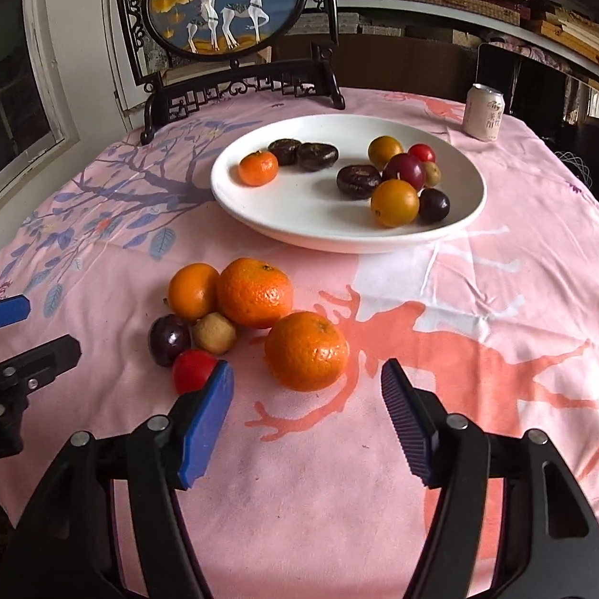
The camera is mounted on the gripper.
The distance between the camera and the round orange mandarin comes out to 0.131 meters.
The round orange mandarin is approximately 0.040 meters in width.
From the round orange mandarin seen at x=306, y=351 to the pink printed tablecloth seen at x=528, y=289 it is 0.177 meters.
